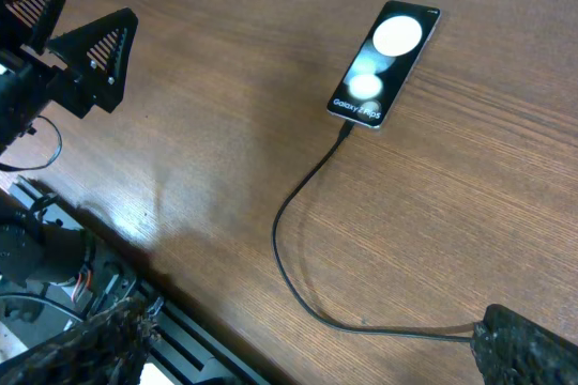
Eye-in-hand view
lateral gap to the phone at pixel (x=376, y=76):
6.7 centimeters right
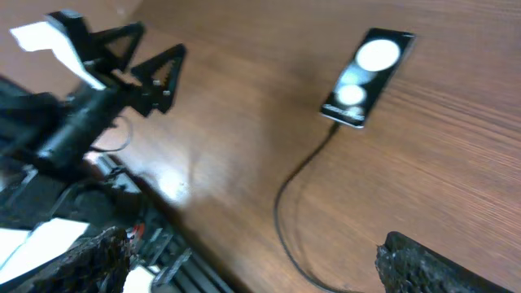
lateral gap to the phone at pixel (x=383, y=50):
18.7 centimeters right
